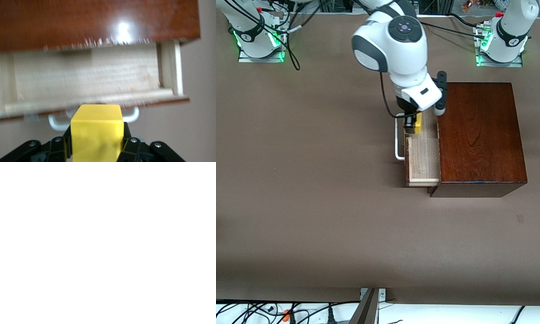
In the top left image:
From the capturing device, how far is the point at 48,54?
0.848 feet

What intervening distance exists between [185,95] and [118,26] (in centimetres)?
16.7

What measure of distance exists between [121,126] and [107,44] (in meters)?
0.11

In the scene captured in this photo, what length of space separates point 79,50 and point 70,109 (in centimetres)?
12.5

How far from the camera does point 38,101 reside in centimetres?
23.7

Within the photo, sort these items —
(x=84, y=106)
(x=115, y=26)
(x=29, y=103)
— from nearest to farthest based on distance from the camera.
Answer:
(x=84, y=106)
(x=115, y=26)
(x=29, y=103)

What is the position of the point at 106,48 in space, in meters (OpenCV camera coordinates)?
(-0.006, -0.068, 0.270)

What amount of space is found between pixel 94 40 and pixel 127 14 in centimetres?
6.2

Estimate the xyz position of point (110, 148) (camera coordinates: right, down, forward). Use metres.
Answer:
(0.002, 0.063, 0.123)

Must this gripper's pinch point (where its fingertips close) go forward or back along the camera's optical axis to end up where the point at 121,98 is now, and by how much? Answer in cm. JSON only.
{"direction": "forward", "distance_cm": 7.3}

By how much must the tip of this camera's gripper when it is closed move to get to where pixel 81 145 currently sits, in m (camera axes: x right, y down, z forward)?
(-0.015, 0.001, -0.041)

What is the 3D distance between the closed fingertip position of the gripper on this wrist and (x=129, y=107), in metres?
0.06

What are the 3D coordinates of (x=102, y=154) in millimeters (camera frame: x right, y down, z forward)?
(-6, 69, 124)

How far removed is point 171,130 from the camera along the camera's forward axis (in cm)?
41.5

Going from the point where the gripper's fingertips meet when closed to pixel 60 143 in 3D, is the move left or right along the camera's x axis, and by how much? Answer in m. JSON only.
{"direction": "left", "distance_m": 0.030}

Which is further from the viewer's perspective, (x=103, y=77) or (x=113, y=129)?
(x=103, y=77)

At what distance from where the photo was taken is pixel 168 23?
0.19m

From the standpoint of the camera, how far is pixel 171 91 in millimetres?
248

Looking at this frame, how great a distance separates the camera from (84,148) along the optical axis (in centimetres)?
12.3

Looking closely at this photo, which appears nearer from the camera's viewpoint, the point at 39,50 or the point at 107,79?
the point at 39,50

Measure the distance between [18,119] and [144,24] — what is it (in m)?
0.23

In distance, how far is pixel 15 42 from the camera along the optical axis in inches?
6.77

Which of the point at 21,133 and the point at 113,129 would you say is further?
the point at 21,133

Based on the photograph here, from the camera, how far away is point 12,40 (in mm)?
172

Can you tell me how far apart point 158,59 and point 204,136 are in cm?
34.2

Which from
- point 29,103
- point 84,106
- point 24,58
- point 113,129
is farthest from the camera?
point 24,58

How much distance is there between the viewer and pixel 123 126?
12.3 centimetres
